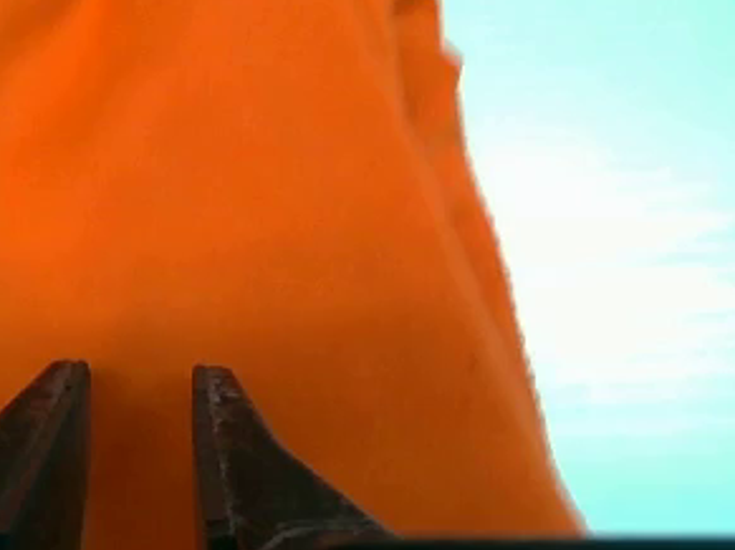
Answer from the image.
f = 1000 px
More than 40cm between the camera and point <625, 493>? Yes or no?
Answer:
No
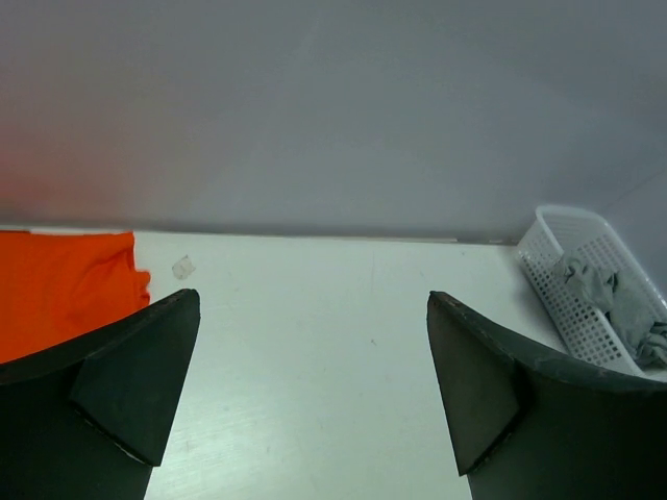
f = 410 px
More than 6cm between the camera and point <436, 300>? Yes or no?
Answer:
Yes
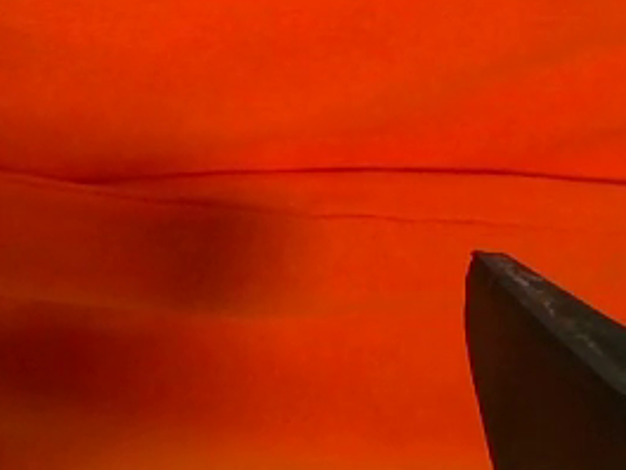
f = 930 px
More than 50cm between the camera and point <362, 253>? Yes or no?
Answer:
No
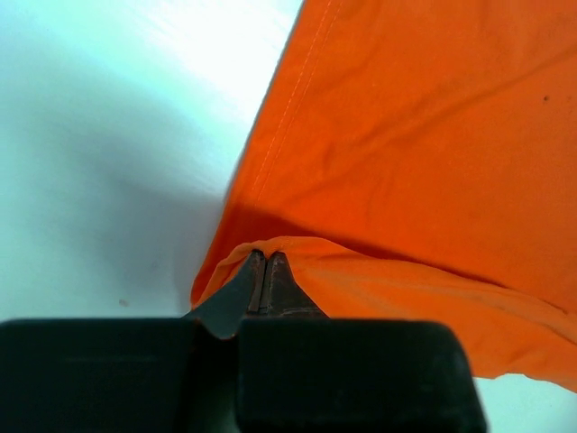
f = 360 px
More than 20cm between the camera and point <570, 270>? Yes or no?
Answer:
Yes
